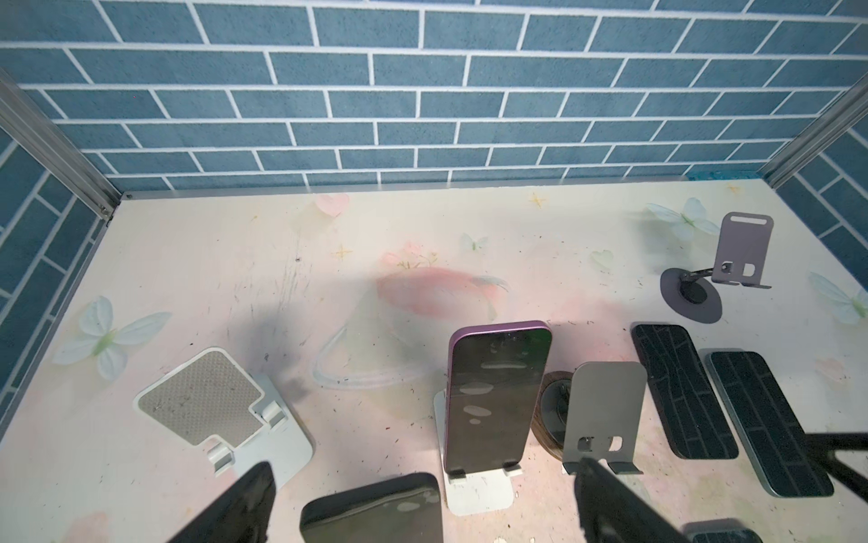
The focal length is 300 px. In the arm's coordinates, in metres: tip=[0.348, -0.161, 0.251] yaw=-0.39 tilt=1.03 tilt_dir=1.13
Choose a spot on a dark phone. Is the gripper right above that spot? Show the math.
Dark phone: at (373, 511)
Spot straight below the gripper: (412, 476)
Error right in the picture ≈ -0.018 m
Error up in the picture ≈ -0.014 m
Picture right, in the arm's axes = (cos(yaw), sin(yaw)) = (cos(-0.39), sin(-0.39)) = (0.925, -0.380)
Picture up, in the arm's axes = (-sin(yaw), cos(yaw)) = (0.380, 0.925)
Move = error right × picture right + error up × picture up = -0.018 × (0.925, -0.380) + (-0.014) × (0.380, 0.925) = (-0.022, -0.006) m
Goal = tip + move = (0.348, -0.161) + (-0.022, -0.006) = (0.326, -0.167) m
Distance to move = √((-0.022)² + (-0.006)²) = 0.023 m
Lined up (within 0.02 m)? 0.023 ≥ 0.02, so no
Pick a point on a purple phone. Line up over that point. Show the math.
Purple phone: at (496, 399)
Spot straight below the gripper: (412, 476)
Error right in the picture ≈ 0.064 m
Error up in the picture ≈ 0.048 m
Picture right, in the arm's axes = (cos(yaw), sin(yaw)) = (cos(-0.39), sin(-0.39)) = (0.925, -0.380)
Picture up, in the arm's axes = (-sin(yaw), cos(yaw)) = (0.380, 0.925)
Move = error right × picture right + error up × picture up = 0.064 × (0.925, -0.380) + 0.048 × (0.380, 0.925) = (0.077, 0.020) m
Goal = tip + move = (0.348, -0.161) + (0.077, 0.020) = (0.425, -0.141) m
Distance to move = √(0.077² + 0.020²) = 0.080 m
Already lined up (within 0.02 m)? 0.080 ≥ 0.02, so no
